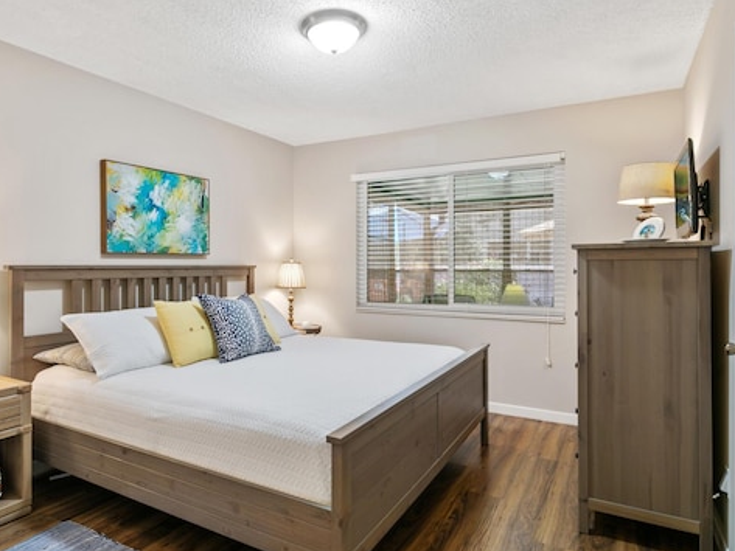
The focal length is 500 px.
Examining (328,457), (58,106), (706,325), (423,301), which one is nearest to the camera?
(328,457)

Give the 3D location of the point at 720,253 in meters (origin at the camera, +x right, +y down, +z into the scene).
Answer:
(1.52, -0.10, 2.29)

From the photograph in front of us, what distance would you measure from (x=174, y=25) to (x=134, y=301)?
1816mm

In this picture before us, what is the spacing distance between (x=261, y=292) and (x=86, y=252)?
1834 millimetres

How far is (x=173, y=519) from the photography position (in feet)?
8.01

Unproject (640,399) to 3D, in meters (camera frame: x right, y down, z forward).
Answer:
(1.22, 0.56, 2.35)

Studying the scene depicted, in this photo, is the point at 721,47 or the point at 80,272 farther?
the point at 80,272

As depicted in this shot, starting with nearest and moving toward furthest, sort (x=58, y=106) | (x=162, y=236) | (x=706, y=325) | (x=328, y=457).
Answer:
1. (x=328, y=457)
2. (x=706, y=325)
3. (x=58, y=106)
4. (x=162, y=236)

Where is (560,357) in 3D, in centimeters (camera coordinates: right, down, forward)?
(148, 64, 402)

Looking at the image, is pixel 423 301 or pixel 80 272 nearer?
pixel 80 272

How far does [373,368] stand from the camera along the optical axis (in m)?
2.81

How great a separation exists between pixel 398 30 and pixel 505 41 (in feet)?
2.04

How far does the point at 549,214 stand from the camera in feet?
13.3

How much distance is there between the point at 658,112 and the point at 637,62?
0.68 meters

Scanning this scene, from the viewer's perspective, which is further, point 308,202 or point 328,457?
point 308,202

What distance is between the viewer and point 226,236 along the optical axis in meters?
4.23

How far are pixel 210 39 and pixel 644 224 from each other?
2.53 m

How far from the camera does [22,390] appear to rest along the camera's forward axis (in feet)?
7.82

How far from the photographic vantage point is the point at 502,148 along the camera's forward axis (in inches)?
164

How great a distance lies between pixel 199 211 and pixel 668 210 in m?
3.48

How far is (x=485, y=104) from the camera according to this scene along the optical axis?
388cm

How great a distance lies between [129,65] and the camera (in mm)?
2964

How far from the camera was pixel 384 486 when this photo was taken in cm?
205
